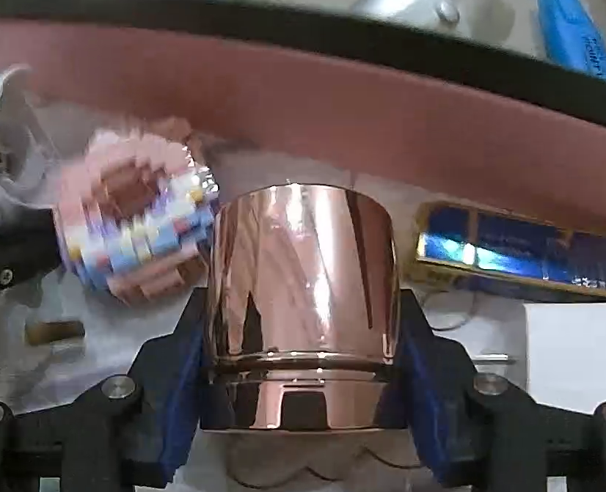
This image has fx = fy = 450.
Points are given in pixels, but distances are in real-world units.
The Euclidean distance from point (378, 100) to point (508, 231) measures 51 mm.
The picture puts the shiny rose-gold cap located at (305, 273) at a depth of 93 mm.
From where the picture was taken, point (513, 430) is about 66 mm away.
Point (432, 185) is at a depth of 132 mm.
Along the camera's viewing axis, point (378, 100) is 108 mm out.
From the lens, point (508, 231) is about 117 mm away.
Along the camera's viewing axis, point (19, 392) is 119 mm out.
